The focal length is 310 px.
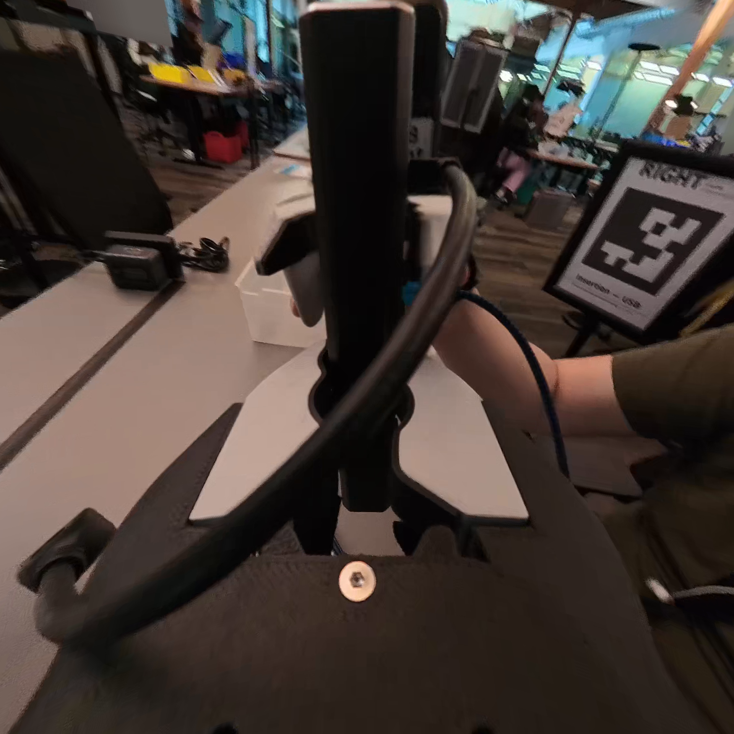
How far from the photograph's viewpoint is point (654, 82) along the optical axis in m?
4.313

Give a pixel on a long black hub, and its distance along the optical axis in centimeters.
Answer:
(357,198), 7.5 centimeters

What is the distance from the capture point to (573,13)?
437.6 centimetres

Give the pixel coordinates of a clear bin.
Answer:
(270,317)

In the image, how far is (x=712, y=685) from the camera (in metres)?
0.265

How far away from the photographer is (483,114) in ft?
4.998

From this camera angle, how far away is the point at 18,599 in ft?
0.754

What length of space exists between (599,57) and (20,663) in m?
7.503

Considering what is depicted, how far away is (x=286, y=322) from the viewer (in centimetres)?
44.9

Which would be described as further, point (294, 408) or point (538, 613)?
point (294, 408)

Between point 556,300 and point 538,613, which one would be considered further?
point 556,300

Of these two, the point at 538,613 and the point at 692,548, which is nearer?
the point at 538,613

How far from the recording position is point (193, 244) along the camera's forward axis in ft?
2.411

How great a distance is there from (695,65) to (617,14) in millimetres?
1309

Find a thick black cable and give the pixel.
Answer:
(439, 302)

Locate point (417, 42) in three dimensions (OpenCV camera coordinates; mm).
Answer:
(26, -165, 157)

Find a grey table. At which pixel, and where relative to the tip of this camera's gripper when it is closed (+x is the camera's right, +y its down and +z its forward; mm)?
[119,397], offset (-298, 46, 227)

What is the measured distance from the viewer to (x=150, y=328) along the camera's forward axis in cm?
46.8

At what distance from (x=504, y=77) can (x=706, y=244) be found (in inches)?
231.65

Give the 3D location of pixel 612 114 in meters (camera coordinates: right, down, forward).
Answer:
(3.668, -3.777, 4.599)

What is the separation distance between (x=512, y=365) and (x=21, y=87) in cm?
103.6
